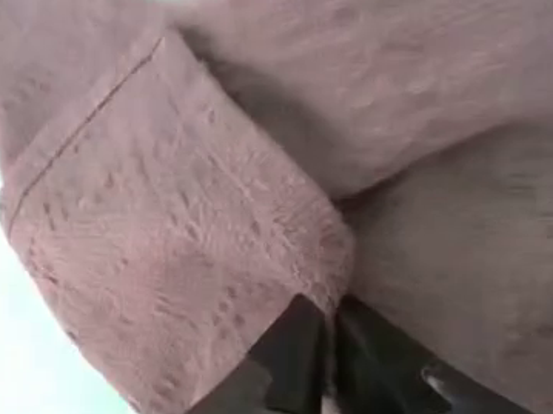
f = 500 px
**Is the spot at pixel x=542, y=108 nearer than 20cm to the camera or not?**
Yes

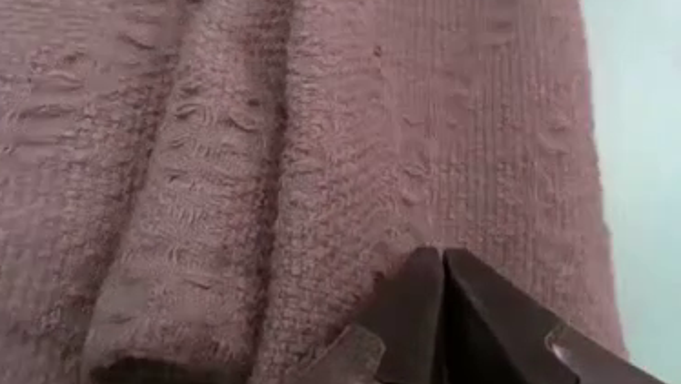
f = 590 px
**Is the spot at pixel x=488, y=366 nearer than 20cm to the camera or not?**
Yes

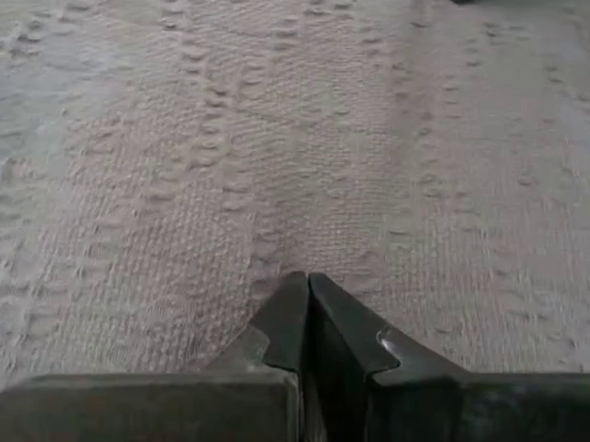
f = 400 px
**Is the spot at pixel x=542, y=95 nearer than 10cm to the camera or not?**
No

